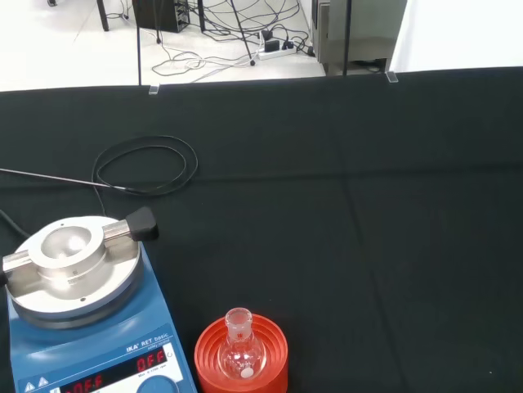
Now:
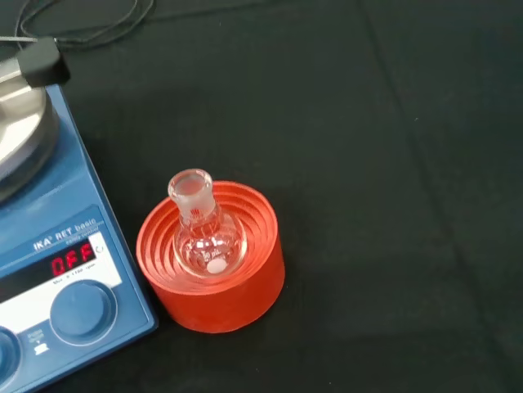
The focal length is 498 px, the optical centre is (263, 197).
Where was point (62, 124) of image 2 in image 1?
[143, 263]
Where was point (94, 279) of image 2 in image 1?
[165, 375]
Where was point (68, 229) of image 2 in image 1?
[149, 339]
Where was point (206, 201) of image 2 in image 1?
[247, 329]
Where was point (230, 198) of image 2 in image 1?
[257, 326]
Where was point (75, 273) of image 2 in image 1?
[153, 370]
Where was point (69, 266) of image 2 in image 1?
[149, 365]
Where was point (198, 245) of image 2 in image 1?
[235, 357]
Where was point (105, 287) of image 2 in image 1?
[172, 382]
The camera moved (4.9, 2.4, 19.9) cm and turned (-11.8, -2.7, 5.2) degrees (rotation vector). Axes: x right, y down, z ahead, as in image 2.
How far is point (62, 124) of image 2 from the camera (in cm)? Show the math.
Match in image 1: (143, 263)
Lens distortion: small
Corrected for the turn = (143, 263) rotated by (11.8, 2.7, -5.2) degrees = (170, 169)
Shift in x = 170 - 62 = 108 px
Pixels from centre = 170 - 263 = -93 px
Depth = (focal length * move right - pixels from centre * move ahead) / shift = (498 * 4.9 - (-93) * 19.9) / 108 = (2440.2 - (-1850.7)) / 108 = 4290.9 / 108 = 39.7 cm
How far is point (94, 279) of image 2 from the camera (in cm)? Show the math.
Match in image 1: (165, 375)
Lens distortion: small
Corrected for the turn = (165, 375) rotated by (11.8, 2.7, -5.2) degrees = (205, 272)
Shift in x = 205 - 94 = 111 px
Pixels from centre = 205 - 263 = -58 px
Depth = (focal length * move right - pixels from centre * move ahead) / shift = (498 * 4.9 - (-58) * 19.9) / 111 = (2440.2 - (-1154.2)) / 111 = 3594.4 / 111 = 32.4 cm
